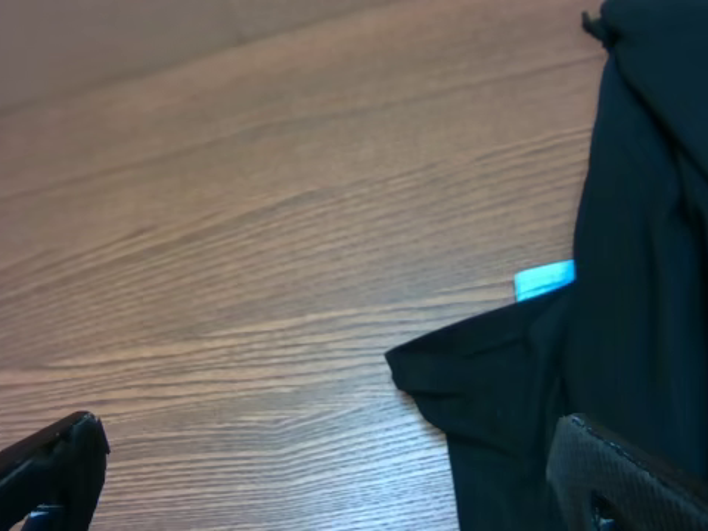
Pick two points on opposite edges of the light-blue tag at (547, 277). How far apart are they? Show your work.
Real size ≈ 4.1 cm
Edges: (516, 288), (574, 268)
Size in pixels = √((574 − 516)² + (288 − 268)²) = 61 px
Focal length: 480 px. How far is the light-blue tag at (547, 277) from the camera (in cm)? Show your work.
Distance = focal length × real size / size in pixels = 480 × 4.1 / 61 = 32.3 cm
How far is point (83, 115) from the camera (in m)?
0.564
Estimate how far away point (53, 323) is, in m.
0.406
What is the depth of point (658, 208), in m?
0.309
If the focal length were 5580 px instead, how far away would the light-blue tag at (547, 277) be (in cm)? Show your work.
Distance = focal length × real size / size in pixels = 5580 × 4.1 / 61 = 375.0 cm
